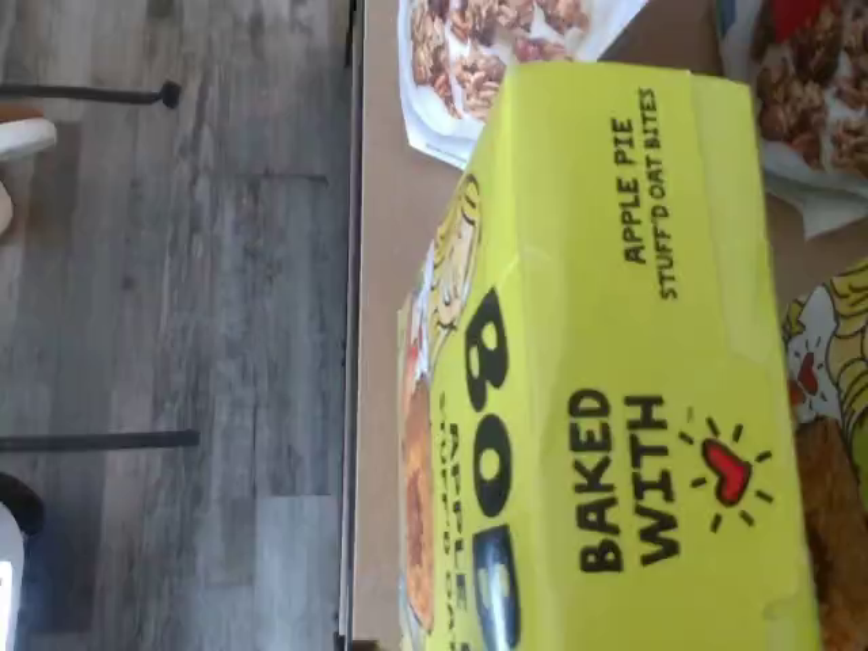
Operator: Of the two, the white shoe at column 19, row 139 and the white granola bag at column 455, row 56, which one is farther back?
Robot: the white shoe
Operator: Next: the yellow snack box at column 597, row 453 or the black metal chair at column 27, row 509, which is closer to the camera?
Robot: the yellow snack box
